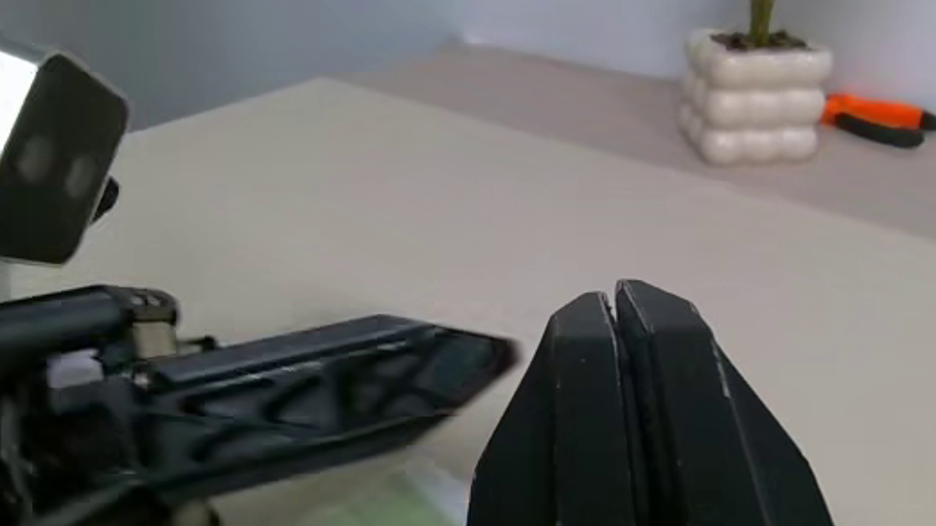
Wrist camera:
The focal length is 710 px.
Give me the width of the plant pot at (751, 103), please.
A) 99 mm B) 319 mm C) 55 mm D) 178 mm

A

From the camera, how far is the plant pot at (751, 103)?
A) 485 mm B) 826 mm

A

